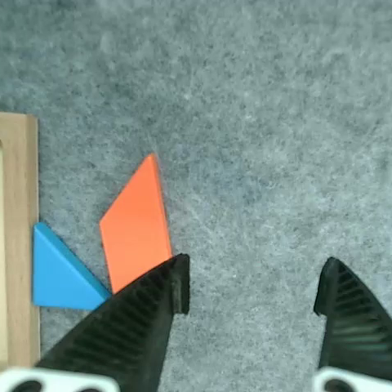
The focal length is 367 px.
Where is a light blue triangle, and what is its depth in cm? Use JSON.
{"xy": [60, 273], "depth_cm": 15.0}
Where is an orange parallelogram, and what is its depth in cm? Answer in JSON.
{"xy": [135, 229], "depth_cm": 14.7}
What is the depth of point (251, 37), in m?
0.142
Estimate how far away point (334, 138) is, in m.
0.148
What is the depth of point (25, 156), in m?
0.142
